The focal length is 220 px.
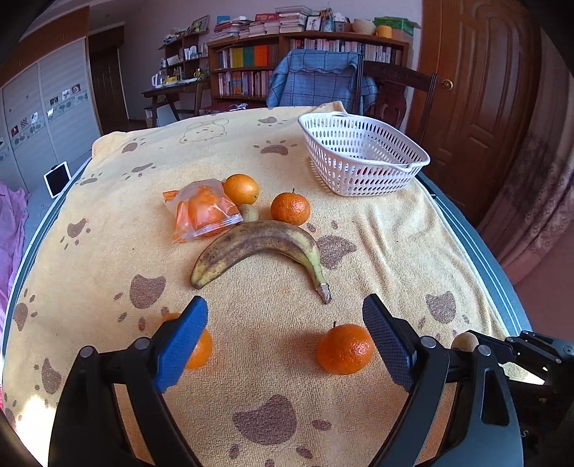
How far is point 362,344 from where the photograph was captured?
12.6 centimetres

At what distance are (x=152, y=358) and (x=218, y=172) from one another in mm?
285

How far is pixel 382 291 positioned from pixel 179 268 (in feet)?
0.64

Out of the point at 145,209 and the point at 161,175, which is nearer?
the point at 145,209

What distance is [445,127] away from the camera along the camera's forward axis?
99.2cm

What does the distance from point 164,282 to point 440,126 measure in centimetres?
156.1

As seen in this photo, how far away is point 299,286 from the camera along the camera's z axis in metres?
0.19

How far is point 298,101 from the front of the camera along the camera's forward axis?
3.692 feet

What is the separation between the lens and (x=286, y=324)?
0.545 ft

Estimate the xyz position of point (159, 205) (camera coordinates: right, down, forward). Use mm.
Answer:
(-168, -42, 258)

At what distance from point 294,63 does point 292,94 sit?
0.654 feet

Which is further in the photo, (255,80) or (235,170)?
(255,80)

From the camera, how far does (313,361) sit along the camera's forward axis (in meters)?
0.14

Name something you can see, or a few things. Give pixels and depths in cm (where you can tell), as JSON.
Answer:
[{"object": "white basket", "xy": [362, 158]}, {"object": "spotted banana", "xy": [258, 248], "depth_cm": 19.9}, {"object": "bagged fruit", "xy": [201, 212], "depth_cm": 19.5}, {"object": "tangerine", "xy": [345, 348], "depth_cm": 12.3}, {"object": "towel", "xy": [377, 252], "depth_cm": 21.6}]

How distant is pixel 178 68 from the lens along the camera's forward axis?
181.4 centimetres

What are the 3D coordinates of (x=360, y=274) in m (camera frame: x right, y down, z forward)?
(0.071, 0.036, 0.199)

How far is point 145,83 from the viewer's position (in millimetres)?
2568

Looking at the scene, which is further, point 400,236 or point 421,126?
point 421,126
